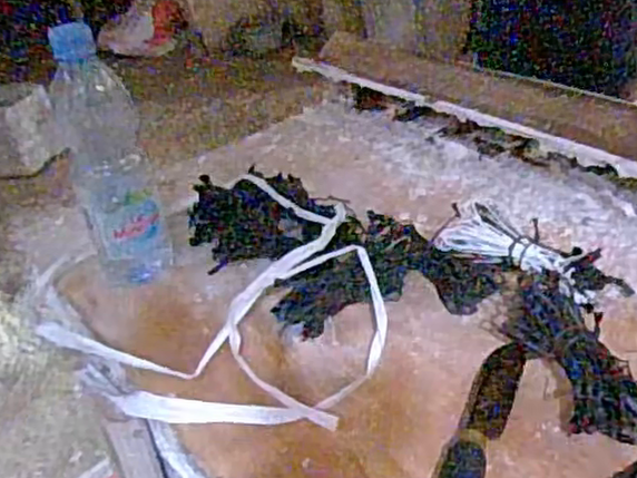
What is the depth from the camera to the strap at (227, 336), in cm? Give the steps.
Edge pixels: (37, 300), (385, 303)
Actual size across the view ≈ 29.2 cm
Size in pixels = √((385 − 37)² + (303 − 300)²) = 348 px
Focal length ≈ 730 px
Depth = focal length × actual size ÷ size in pixels = 730 × 29.2 ÷ 348 = 61.3 cm
